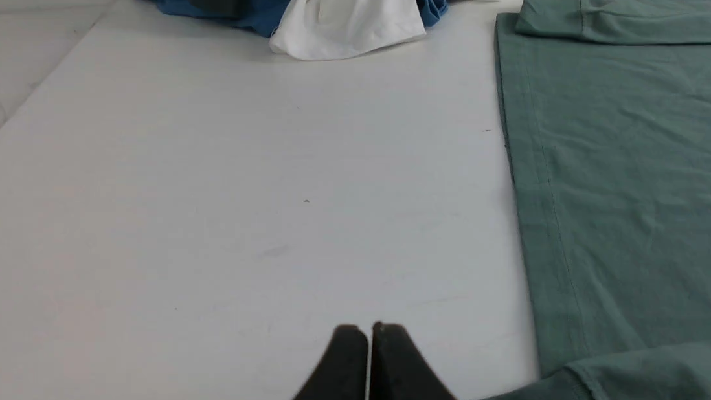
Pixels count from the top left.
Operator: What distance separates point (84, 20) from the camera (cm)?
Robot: Depth: 68.0 centimeters.
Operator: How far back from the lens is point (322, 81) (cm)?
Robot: I'd say 50.9 centimeters.
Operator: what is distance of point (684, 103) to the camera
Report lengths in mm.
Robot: That's 427 millimeters.
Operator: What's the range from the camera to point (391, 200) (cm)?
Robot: That's 36.6 centimeters.
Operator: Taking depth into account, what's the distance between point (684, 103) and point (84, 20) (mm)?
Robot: Roughly 618 millimeters.
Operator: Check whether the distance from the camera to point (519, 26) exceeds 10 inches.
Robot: yes
